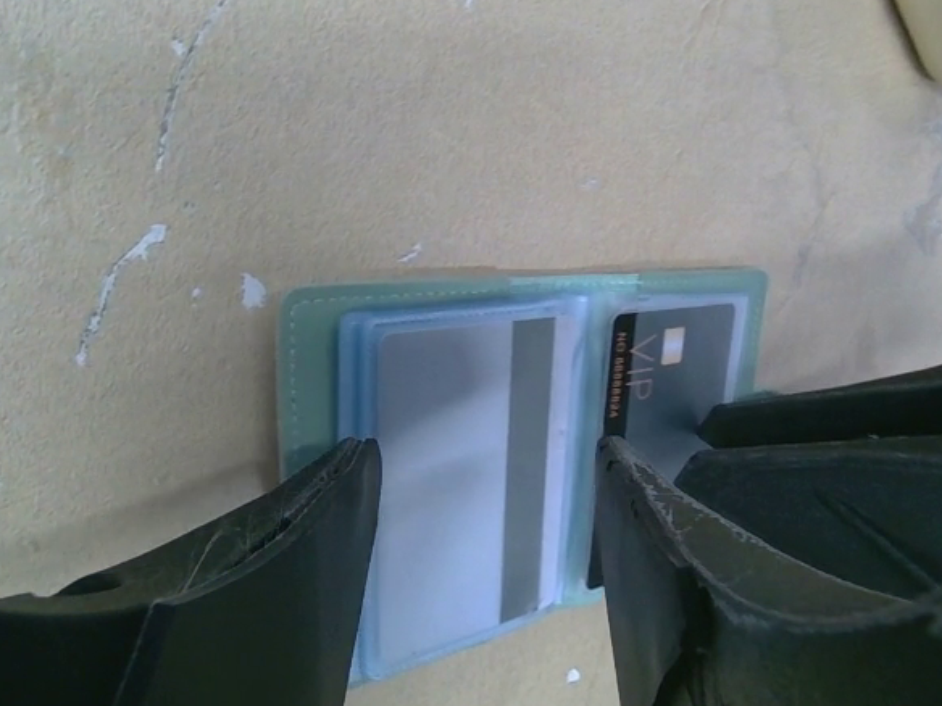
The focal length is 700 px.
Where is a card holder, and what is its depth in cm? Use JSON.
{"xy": [466, 369], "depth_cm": 16.6}
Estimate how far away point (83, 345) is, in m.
0.129
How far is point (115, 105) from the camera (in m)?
0.124
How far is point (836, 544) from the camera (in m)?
0.172
